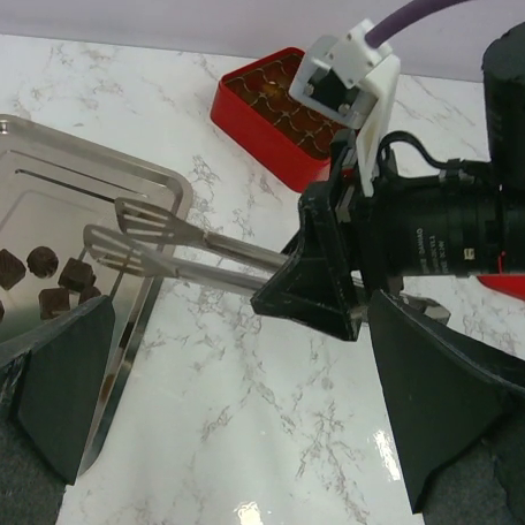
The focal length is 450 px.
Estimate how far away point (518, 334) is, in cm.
57.0
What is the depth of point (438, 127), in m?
0.786
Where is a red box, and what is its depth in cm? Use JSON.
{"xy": [281, 132], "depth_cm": 55.9}
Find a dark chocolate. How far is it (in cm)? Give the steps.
Position in the image: (42, 259)
Edges: (31, 251), (53, 273)
Span in the image = √((53 - 31)² + (273 - 251)²) = 31 px
Physical span ≈ 2.9 cm
Distance = focal length × physical span / span in the image = 450 × 2.9 / 31 = 42.1 cm
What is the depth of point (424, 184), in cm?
23.5
